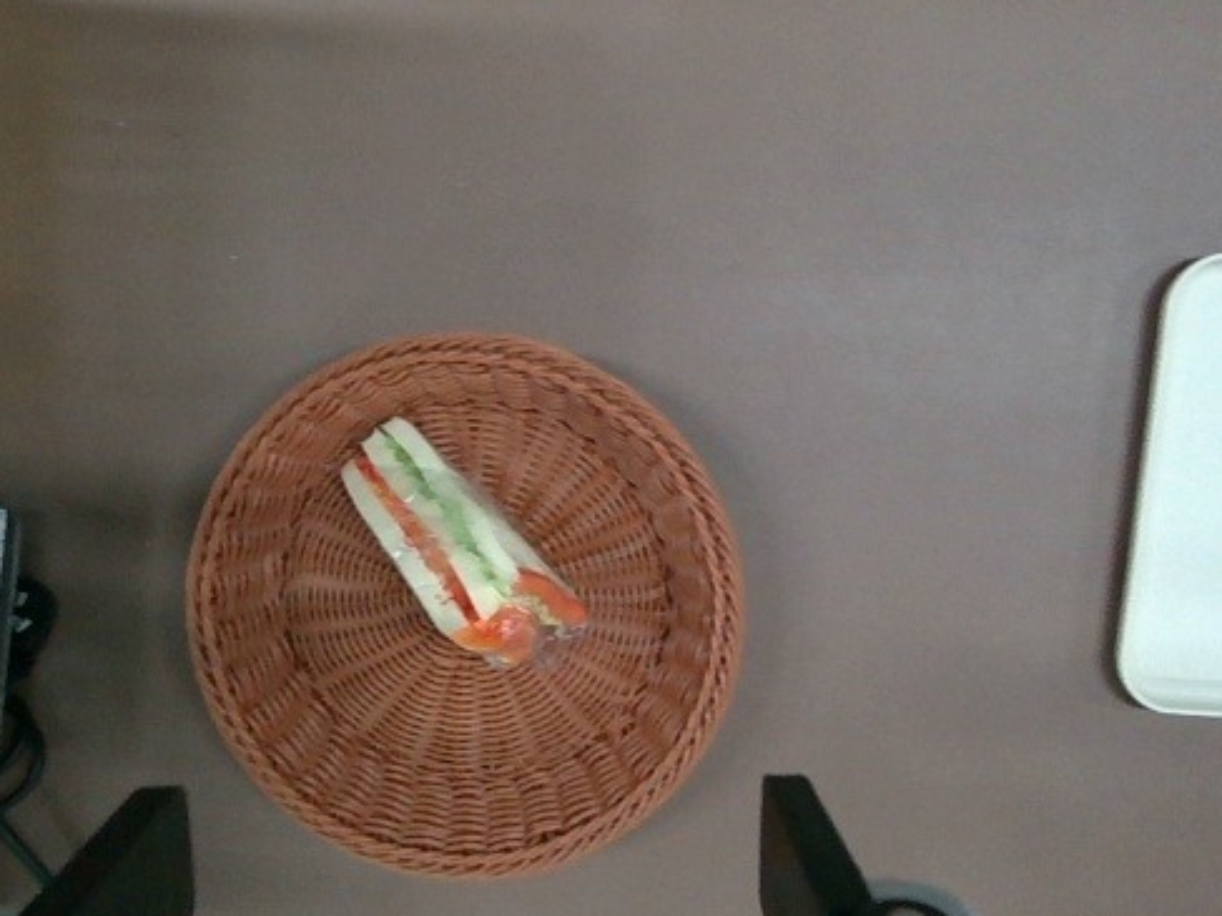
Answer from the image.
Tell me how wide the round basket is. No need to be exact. Approx. 0.29 m.
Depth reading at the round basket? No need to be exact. Approx. 0.55 m.
